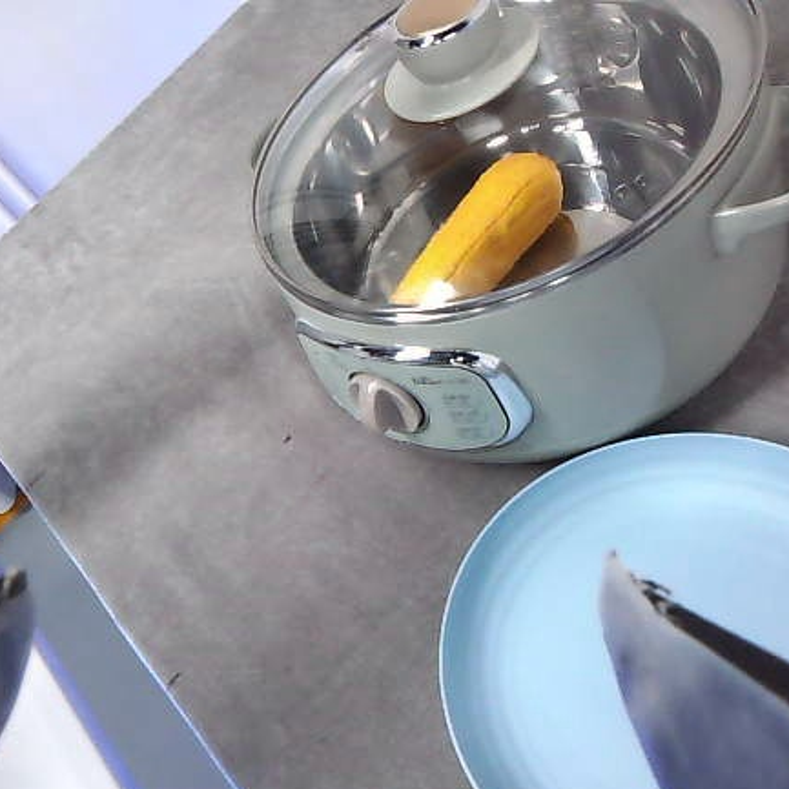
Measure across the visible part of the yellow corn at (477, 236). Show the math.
True size ≈ 4.4 cm
Edge pixels: (452, 214), (513, 268)
Apparent size = √((513 - 452)² + (268 - 214)²) = 81 px
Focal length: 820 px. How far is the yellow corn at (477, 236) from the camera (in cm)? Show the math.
Distance = focal length × true size / apparent size = 820 × 4.4 / 81 = 44.5 cm
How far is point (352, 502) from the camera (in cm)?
47.0
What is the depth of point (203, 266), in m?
0.659
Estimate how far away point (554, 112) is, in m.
0.467
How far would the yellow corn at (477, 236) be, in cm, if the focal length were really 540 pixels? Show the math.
Distance = focal length × true size / apparent size = 540 × 4.4 / 81 = 29.3 cm
